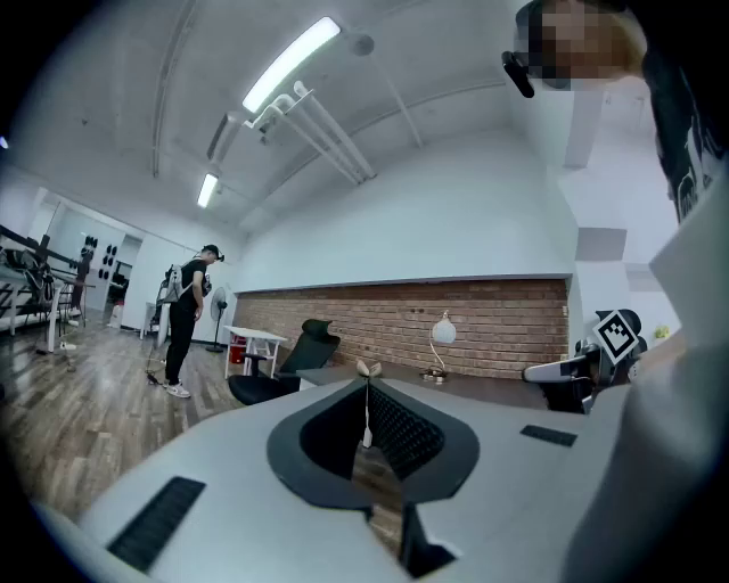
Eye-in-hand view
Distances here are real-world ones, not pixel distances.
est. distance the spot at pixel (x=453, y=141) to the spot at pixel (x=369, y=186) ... 1.10 m.
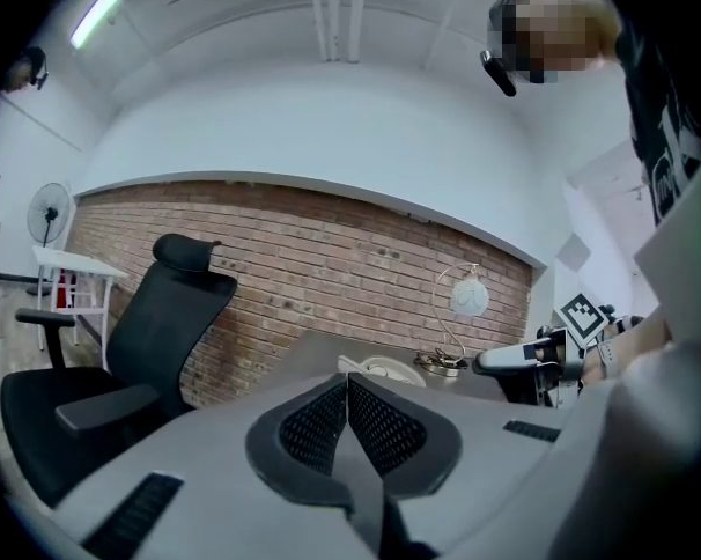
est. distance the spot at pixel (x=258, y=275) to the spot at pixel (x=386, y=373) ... 0.75 m.
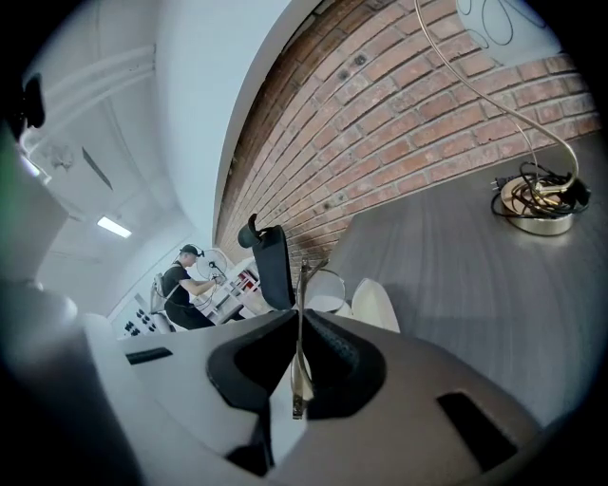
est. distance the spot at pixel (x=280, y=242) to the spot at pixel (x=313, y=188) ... 0.32 m.
